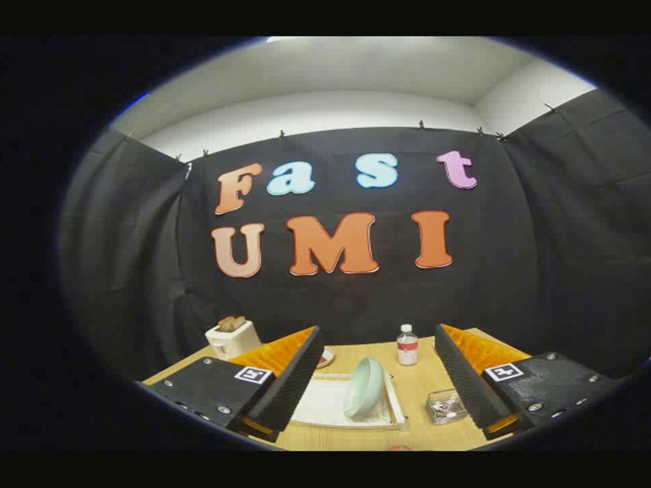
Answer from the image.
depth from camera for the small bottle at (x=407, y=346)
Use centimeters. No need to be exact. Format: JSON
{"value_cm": 52}
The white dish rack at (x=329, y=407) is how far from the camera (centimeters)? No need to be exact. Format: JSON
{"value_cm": 39}
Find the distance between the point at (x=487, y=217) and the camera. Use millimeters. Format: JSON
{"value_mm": 760}
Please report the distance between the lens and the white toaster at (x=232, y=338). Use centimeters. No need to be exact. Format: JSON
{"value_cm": 60}
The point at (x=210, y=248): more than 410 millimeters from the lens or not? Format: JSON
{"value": true}
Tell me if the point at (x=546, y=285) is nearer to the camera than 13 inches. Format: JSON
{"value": false}
